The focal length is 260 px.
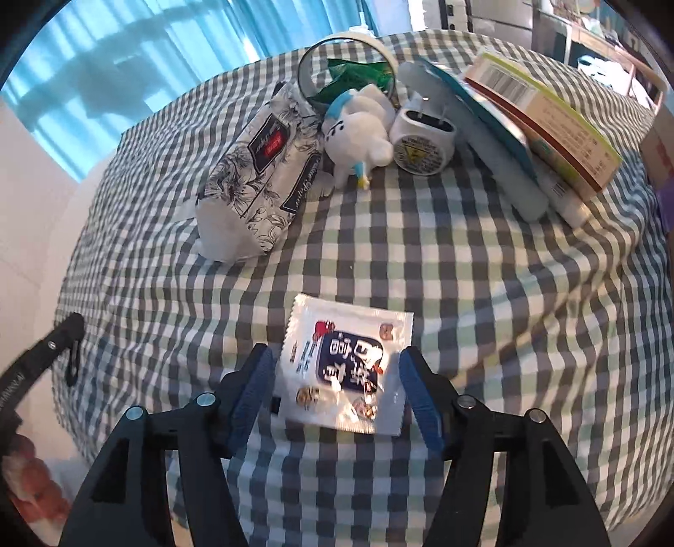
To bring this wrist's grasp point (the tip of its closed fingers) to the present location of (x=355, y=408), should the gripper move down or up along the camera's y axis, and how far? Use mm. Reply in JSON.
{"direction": "down", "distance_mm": 23}

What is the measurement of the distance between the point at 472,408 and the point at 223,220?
135 mm

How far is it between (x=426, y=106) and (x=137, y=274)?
27.0cm

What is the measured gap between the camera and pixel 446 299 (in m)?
0.123

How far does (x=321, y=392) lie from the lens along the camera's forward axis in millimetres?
118

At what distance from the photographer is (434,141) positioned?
124 millimetres

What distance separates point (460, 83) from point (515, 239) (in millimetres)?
92

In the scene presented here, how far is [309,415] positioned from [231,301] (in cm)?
8.1

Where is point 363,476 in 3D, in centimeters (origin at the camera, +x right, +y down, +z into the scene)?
(1.3, 9.6, 10.2)

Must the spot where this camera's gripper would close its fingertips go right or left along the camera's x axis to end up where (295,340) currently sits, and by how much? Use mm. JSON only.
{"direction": "left", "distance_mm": 22}

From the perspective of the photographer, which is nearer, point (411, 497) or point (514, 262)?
point (411, 497)

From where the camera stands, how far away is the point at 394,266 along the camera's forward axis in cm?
13.6

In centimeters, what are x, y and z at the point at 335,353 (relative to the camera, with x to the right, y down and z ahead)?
(-0.1, 3.4, 12.3)

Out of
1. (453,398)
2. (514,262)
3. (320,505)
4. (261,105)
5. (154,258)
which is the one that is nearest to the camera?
(453,398)

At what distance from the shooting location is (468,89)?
91mm

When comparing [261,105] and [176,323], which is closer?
[176,323]

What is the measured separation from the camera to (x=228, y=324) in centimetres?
14.4

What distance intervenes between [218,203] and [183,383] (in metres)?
0.116

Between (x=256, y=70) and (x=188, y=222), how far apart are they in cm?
24.1

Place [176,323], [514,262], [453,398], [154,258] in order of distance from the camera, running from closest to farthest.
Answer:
[453,398] < [514,262] < [176,323] < [154,258]

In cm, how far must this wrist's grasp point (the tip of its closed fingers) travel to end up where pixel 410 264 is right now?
6.0

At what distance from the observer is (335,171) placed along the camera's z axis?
6.46 inches

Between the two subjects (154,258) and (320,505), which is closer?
(320,505)

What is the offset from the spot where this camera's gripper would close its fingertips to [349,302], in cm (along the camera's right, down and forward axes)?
(0.6, -2.6, 0.6)

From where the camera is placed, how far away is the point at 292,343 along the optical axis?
13.1 cm

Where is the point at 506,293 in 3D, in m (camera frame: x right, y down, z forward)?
(0.085, 0.005, 0.111)

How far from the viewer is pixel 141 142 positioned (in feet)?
1.035
